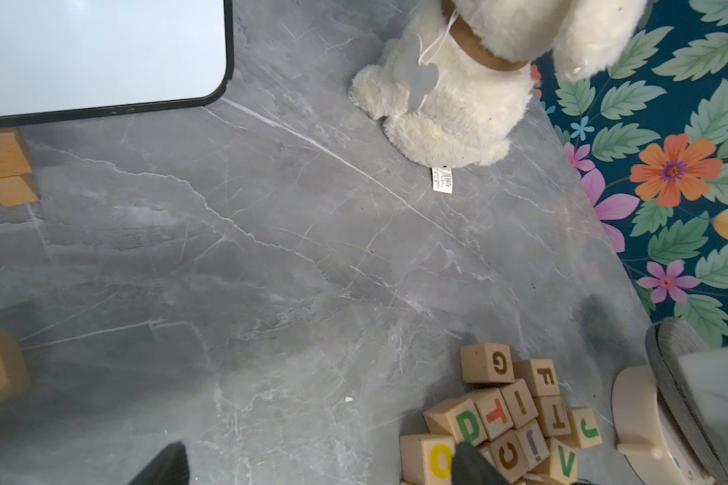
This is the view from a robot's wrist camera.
Along where the gripper points, the separation between its tips and the light-wood letter block at pixel <426, 451> is 9.3 cm.
The light-wood letter block at pixel <426, 451> lies to the gripper's right.
In the left-right direction, the toy at pixel <446, 85> is displaced from the claw by 10.4 cm to the right.
